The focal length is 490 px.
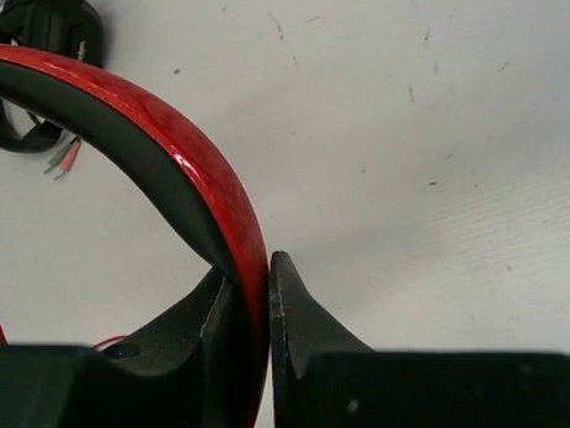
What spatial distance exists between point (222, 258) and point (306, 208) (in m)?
0.272

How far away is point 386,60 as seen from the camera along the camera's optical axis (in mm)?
369

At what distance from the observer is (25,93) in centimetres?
10.9

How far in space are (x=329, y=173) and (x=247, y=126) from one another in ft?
0.295

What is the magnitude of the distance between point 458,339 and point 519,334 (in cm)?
3.6

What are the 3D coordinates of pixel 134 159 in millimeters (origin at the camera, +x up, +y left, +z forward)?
(12, 34, 108)

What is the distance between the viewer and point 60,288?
0.493 metres

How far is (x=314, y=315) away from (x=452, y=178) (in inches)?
10.29

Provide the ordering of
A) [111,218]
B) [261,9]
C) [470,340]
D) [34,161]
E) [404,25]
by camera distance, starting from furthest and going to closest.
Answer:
1. [34,161]
2. [111,218]
3. [261,9]
4. [404,25]
5. [470,340]

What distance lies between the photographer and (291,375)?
2.61 inches

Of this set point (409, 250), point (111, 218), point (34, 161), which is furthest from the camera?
point (34, 161)

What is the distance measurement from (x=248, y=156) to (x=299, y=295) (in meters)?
0.308

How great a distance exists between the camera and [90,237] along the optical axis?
0.484m

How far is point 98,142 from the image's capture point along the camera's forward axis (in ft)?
0.359

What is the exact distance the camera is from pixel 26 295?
0.515 metres

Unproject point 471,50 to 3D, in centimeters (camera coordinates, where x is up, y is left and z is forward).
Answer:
(11.5, -13.1, 34.1)

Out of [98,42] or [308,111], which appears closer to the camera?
[308,111]

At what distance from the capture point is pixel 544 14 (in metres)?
0.322

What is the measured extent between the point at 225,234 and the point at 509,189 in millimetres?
262

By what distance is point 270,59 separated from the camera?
41.8cm

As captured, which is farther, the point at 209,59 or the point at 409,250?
the point at 209,59

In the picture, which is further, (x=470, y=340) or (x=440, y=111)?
(x=440, y=111)

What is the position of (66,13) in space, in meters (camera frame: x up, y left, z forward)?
(0.194, 0.211, 0.461)
